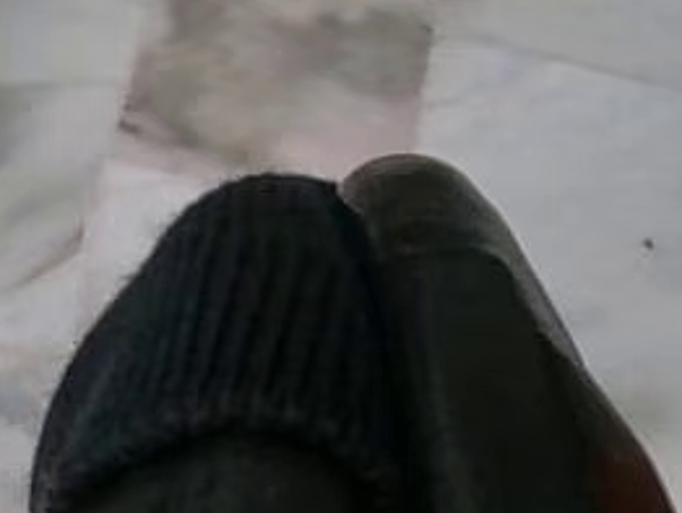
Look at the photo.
So how far away from us is the point at (191, 61) in this picture?
Options: 230 centimetres | 497 centimetres | 107 centimetres
Answer:
107 centimetres
What is the distance between the camera and the point at (547, 154)?
Options: 195 centimetres | 96 centimetres
Answer:
96 centimetres
If you measured straight from the point at (191, 61) to the point at (547, 154) with a ruler, what would you get?
Options: 37 centimetres | 346 centimetres | 164 centimetres | 78 centimetres
Answer:
37 centimetres
